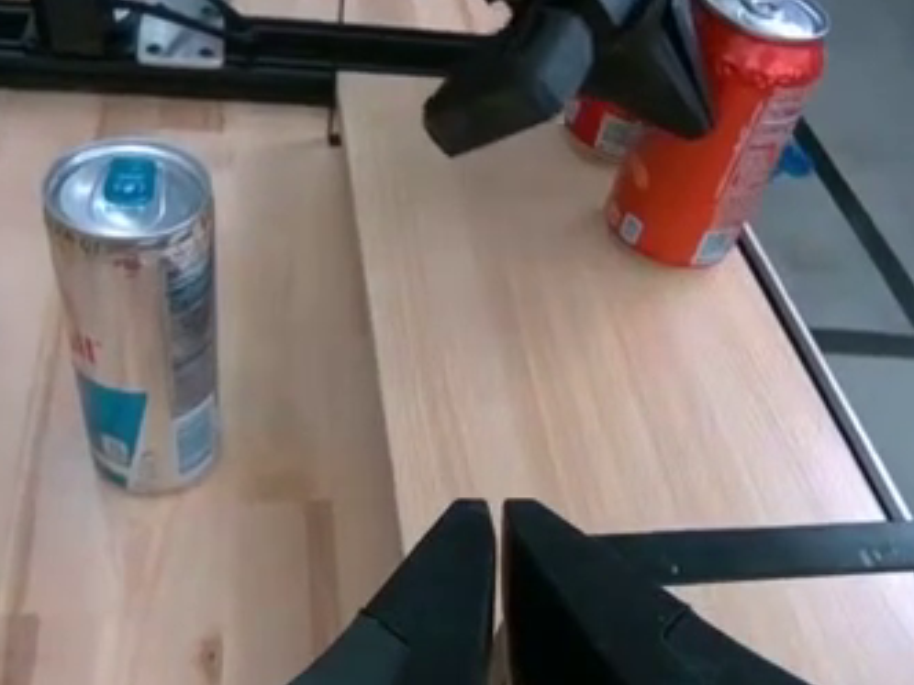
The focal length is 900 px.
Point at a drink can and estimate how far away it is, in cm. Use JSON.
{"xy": [130, 188], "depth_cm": 28.1}
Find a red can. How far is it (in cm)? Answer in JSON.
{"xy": [686, 193], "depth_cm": 40.9}
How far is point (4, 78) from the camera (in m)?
0.528
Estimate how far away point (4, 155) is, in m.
0.490
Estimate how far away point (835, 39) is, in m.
2.777
